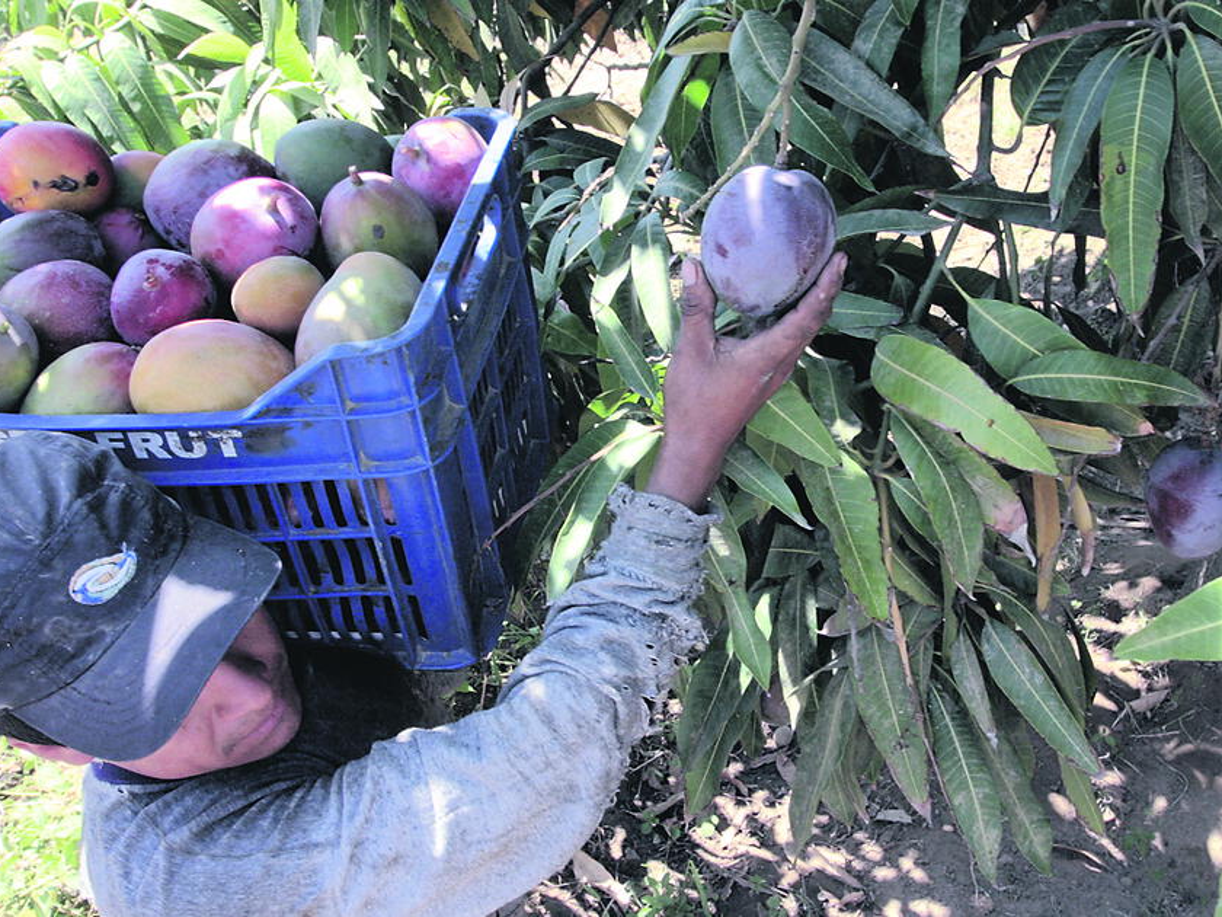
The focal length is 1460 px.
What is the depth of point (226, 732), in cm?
98.0
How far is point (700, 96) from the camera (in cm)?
104.5
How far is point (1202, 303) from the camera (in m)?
1.039
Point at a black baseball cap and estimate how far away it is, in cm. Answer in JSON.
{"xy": [74, 596], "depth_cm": 90.3}
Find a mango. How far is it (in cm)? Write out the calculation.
Pixel: (207, 367)
Edges: (128, 383), (288, 352)
Size in pixels = sqrt((288 - 128)**2 + (383 - 352)**2) = 163 px
Real size ~ 11.1 cm
Distance from the camera = focal length * real size / size in pixels = 1460 * 11.1 / 163 = 99.4 cm
